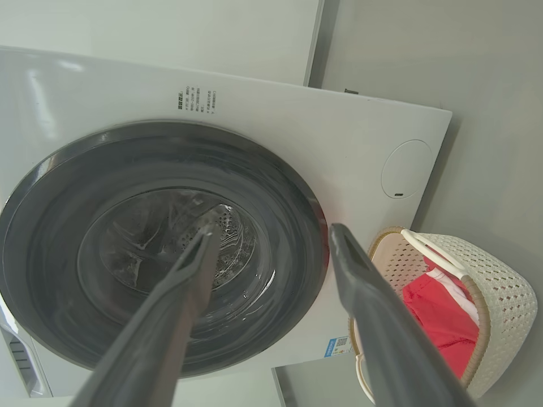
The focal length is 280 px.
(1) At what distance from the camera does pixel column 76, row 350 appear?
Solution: 0.441 m.
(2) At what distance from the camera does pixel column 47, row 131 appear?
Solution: 0.351 m.
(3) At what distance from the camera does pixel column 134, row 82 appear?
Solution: 0.355 m.
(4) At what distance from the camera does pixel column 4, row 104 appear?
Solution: 0.331 m.
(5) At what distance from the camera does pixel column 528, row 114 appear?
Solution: 0.377 m.
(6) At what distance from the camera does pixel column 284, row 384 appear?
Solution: 1.400 m.
